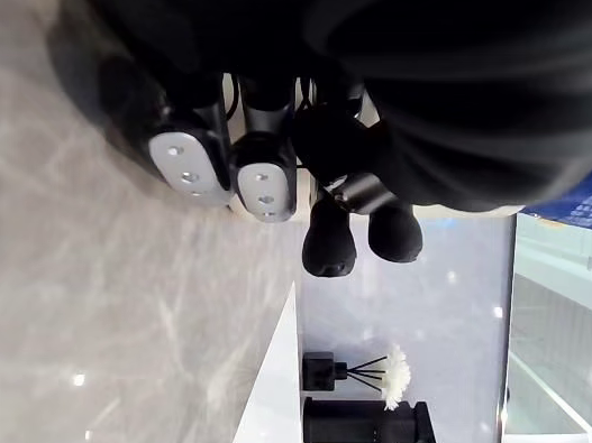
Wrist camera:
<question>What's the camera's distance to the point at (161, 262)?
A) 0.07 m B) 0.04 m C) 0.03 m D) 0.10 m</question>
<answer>D) 0.10 m</answer>
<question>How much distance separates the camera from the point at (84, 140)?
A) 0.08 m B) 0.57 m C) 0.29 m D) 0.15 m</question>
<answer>A) 0.08 m</answer>
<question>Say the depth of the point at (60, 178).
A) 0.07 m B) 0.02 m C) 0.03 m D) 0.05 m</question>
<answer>A) 0.07 m</answer>
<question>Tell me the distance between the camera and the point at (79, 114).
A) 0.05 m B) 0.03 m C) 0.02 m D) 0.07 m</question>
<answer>D) 0.07 m</answer>
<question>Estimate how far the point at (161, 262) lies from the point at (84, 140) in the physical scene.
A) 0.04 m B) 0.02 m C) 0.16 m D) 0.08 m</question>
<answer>A) 0.04 m</answer>
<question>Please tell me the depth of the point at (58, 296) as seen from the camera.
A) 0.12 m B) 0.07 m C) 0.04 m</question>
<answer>B) 0.07 m</answer>
